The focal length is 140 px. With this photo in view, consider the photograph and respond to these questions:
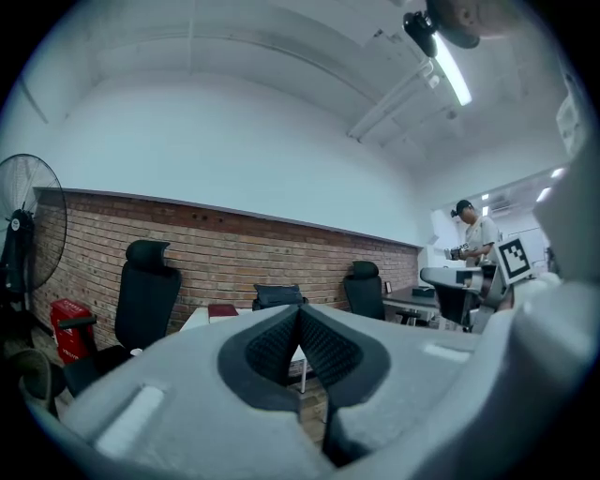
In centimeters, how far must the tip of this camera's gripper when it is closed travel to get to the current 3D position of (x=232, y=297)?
98.4

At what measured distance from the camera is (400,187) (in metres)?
1.983

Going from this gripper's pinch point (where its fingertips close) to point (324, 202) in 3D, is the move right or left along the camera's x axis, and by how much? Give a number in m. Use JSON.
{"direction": "right", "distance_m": 0.215}

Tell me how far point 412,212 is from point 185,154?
300.5 centimetres

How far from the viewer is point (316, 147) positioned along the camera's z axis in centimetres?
128.1

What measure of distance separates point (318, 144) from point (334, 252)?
1.114m

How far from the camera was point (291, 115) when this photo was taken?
1.221 metres

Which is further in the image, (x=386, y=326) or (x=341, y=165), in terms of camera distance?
(x=341, y=165)

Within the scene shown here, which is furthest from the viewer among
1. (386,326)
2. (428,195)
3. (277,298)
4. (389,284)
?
(428,195)

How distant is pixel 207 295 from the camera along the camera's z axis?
822 millimetres

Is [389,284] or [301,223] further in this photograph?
[389,284]

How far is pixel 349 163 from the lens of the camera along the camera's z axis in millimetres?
1464

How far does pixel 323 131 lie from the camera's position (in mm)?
1385

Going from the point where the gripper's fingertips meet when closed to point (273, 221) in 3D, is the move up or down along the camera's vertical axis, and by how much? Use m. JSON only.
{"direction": "up", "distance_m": 0.183}

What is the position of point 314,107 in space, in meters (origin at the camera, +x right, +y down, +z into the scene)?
(0.196, -1.674, 1.421)

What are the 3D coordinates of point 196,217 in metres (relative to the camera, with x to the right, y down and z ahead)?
(-0.727, -0.142, 0.869)

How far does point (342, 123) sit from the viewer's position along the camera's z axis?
5.252 ft

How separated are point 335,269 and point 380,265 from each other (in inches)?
28.85

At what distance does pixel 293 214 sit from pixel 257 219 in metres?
0.285

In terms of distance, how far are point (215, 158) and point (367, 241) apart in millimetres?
1668

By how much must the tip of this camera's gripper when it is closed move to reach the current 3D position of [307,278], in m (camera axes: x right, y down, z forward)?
(0.066, 0.292, 1.048)

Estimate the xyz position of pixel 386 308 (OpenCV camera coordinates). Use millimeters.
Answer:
(1099, 894, 1502)

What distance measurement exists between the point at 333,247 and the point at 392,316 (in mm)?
1324

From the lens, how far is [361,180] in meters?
1.500

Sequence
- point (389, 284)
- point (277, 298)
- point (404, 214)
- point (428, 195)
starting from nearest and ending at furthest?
point (277, 298) < point (389, 284) < point (404, 214) < point (428, 195)

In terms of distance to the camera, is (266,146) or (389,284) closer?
(266,146)

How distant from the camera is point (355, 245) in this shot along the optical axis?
146.0cm
